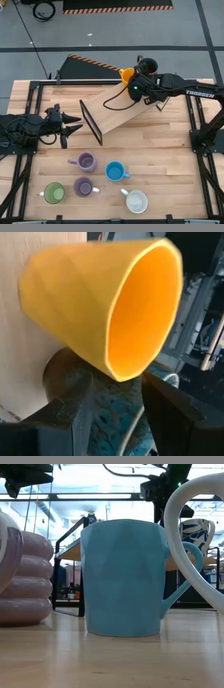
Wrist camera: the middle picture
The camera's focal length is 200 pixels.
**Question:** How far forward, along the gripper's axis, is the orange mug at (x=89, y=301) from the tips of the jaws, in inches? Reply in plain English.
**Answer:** The orange mug at (x=89, y=301) lies ahead of the gripper tips, along the gripper axis, by 0.6 in.

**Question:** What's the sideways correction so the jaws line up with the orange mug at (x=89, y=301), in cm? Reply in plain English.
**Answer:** The lateral offset of the orange mug at (x=89, y=301) from the gripper fingertips is 1.6 cm left.

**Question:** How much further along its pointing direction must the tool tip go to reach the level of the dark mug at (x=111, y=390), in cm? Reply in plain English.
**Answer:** Along where the gripper points, the separation between its tips and the dark mug at (x=111, y=390) is 3.8 cm.

